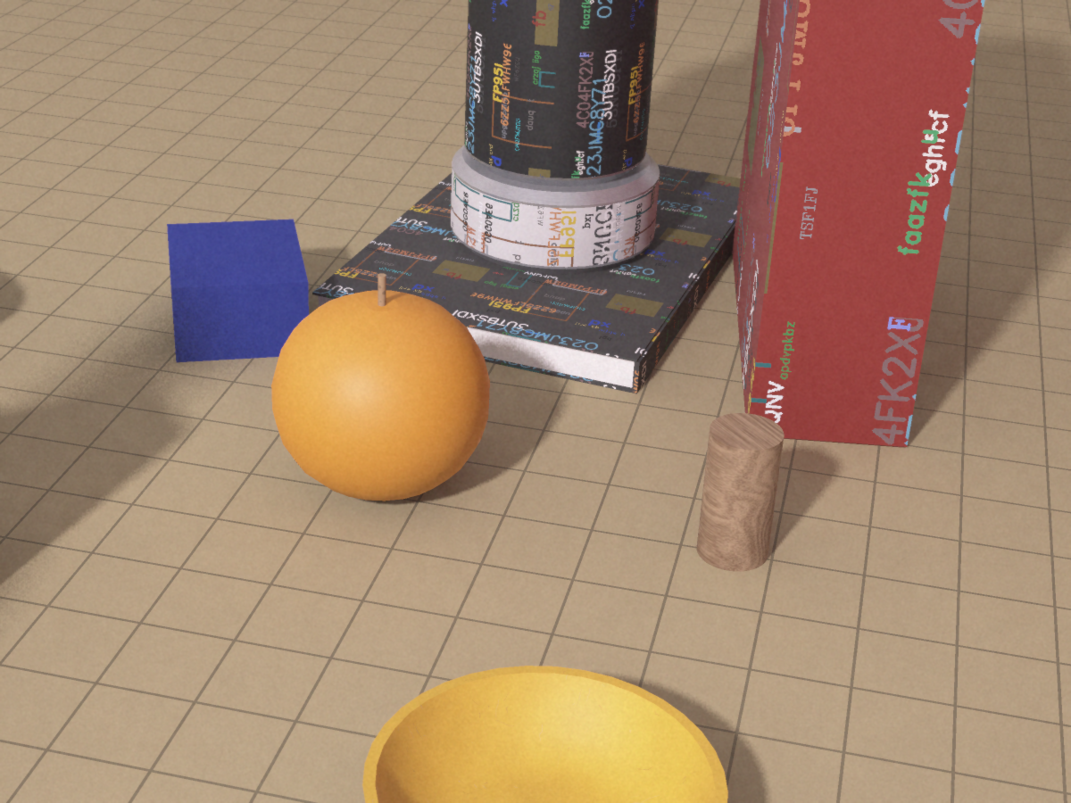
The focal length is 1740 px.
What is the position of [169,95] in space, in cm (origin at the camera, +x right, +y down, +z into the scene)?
(-18.9, -15.8, 89.6)

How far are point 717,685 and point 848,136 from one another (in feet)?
0.608

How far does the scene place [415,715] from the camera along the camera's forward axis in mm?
439

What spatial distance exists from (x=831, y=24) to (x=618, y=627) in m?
0.198

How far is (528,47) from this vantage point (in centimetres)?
65.1

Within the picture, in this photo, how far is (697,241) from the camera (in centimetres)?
72.7

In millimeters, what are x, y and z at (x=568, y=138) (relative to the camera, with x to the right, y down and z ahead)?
(13, -101, 666)

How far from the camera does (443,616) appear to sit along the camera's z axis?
1.675 feet

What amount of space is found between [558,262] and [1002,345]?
0.179 metres

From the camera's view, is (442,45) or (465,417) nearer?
(465,417)

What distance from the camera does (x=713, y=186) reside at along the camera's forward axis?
0.782m

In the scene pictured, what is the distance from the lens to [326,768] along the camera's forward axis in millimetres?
450

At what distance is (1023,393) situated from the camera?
0.651m

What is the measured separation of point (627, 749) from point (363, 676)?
82 millimetres

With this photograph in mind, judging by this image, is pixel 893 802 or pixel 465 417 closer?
pixel 893 802

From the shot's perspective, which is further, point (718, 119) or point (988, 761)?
point (718, 119)

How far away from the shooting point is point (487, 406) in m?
0.555
